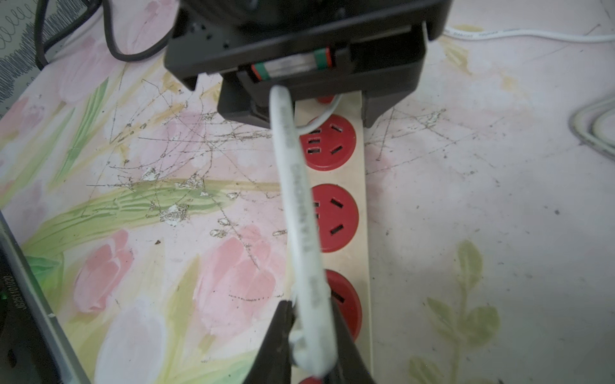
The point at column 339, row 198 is 32 mm above the table.
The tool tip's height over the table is 52 mm.
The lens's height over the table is 155 mm.
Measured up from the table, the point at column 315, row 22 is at 105 mm.
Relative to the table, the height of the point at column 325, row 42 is 101 mm.
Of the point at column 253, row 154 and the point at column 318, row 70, the point at column 318, row 70 is higher.
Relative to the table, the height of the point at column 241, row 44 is 105 mm.
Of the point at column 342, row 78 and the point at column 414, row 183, the point at column 414, row 183 is lower.
